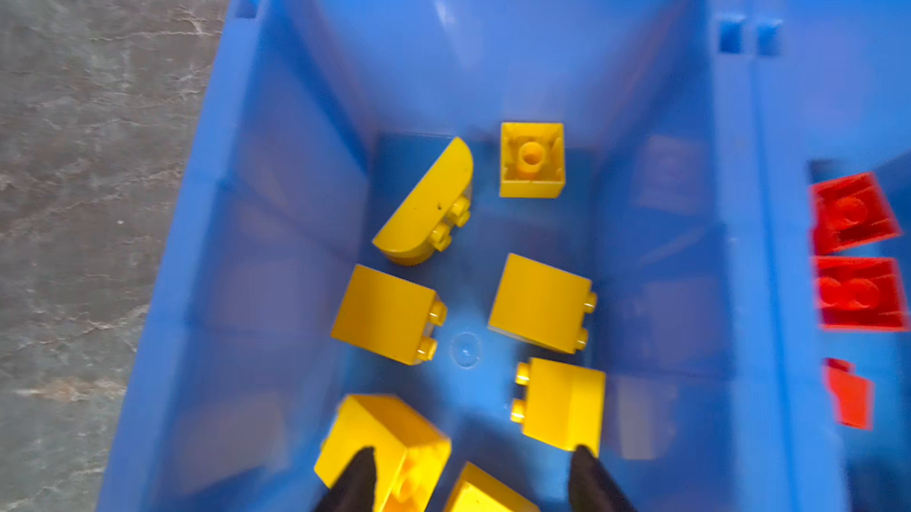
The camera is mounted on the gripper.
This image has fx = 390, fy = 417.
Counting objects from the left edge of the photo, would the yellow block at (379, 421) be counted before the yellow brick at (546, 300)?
yes
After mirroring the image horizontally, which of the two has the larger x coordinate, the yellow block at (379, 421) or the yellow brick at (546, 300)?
the yellow block
